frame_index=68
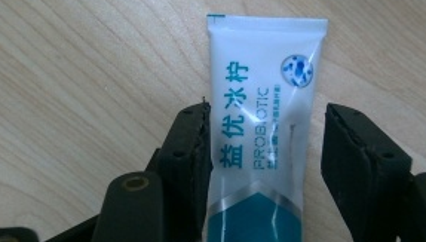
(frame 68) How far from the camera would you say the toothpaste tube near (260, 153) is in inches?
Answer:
4.2 inches.
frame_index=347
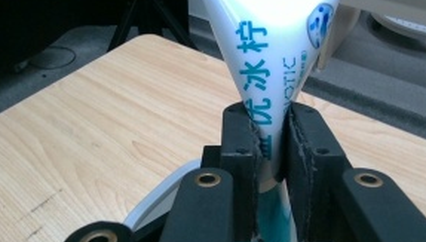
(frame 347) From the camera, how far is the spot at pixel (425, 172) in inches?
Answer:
That's 12.2 inches.
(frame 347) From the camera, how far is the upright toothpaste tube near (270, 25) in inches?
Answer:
Its depth is about 3.3 inches.
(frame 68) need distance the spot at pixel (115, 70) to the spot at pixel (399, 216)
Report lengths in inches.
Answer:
4.4 inches or so.
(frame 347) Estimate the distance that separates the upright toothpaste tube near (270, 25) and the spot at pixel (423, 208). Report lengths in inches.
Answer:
Around 11.3 inches.
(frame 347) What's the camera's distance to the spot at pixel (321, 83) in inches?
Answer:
It's roughly 53.9 inches from the lens.
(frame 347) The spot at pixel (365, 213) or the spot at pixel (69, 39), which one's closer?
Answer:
The spot at pixel (365, 213) sits closer.
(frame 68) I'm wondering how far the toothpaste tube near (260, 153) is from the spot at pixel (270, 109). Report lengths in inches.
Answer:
I'd say 0.7 inches.
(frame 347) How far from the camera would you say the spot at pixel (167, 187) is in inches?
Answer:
The spot at pixel (167, 187) sits about 7.0 inches away.
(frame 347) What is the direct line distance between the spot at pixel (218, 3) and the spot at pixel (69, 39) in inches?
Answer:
Estimated: 71.8 inches.
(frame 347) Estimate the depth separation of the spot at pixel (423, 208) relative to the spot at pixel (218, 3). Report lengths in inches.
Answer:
About 7.8 inches further away.
